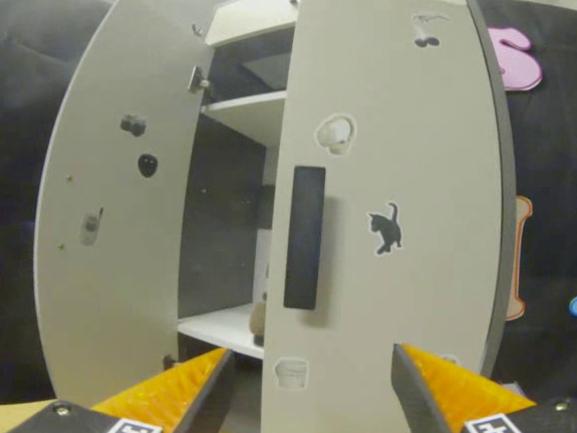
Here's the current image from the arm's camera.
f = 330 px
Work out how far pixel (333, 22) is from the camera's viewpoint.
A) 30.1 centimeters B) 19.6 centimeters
A
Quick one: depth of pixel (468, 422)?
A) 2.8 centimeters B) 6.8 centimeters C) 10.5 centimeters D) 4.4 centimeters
B
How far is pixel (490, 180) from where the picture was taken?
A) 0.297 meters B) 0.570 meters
A
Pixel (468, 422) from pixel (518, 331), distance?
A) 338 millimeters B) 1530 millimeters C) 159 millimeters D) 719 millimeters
D
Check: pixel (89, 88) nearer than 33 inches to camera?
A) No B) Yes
B
